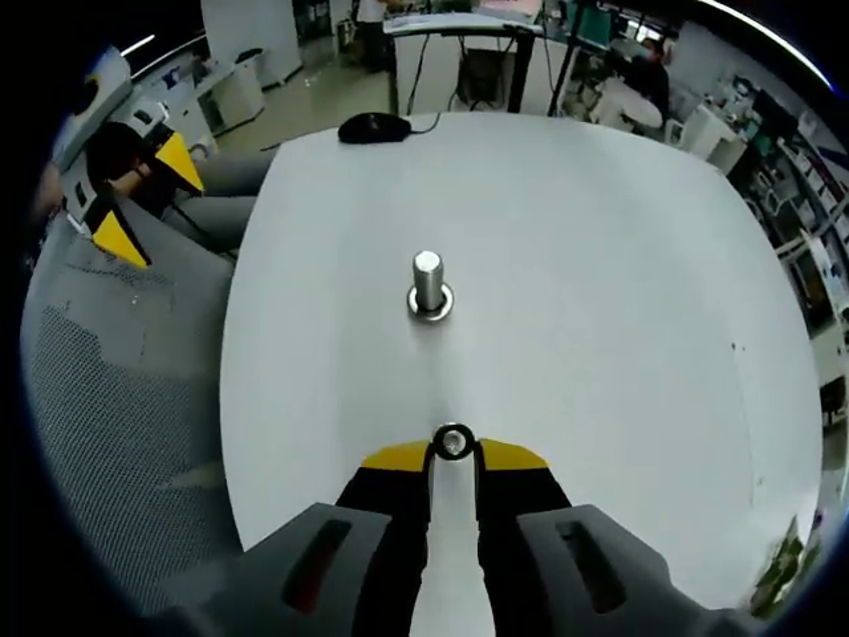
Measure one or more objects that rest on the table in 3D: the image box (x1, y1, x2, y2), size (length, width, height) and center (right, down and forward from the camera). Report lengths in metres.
silver metal bolt: [407, 251, 454, 322], [0.034, 0.025, 0.066], [0.005, -0.018, 0.196] m

